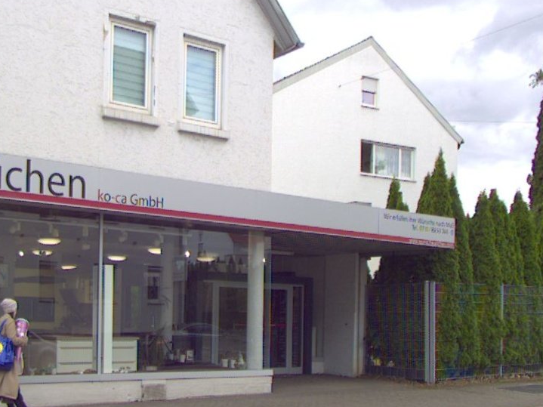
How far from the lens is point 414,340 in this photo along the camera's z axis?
16853mm

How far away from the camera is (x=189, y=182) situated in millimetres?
12140

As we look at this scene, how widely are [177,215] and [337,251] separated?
273 inches

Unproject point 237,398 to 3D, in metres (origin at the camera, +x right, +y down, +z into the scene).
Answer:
(-0.54, 2.99, 11.73)

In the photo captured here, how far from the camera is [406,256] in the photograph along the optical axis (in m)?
17.6

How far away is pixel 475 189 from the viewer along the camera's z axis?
18539mm

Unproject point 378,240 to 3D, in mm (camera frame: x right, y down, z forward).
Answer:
(2247, 801, 16589)

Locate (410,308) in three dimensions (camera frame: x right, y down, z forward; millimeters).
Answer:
(3043, 2270, 17114)

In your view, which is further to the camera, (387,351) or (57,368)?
(387,351)

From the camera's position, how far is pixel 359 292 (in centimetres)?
1815

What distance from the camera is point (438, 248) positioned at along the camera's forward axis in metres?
17.2

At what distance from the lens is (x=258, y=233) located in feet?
45.0

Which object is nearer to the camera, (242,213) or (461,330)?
(242,213)

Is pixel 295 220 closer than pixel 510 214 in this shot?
Yes

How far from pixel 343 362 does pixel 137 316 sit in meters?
5.17

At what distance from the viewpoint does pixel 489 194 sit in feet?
62.4

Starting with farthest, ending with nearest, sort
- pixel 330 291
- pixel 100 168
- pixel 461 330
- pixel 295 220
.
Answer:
pixel 330 291 → pixel 461 330 → pixel 295 220 → pixel 100 168

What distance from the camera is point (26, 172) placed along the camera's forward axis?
33.5 feet

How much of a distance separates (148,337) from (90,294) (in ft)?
10.9

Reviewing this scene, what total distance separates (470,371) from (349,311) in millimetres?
2946

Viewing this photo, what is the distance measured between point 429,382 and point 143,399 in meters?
6.88

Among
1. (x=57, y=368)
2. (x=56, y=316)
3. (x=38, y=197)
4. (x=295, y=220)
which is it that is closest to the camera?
(x=38, y=197)

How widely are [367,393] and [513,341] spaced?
21.7ft
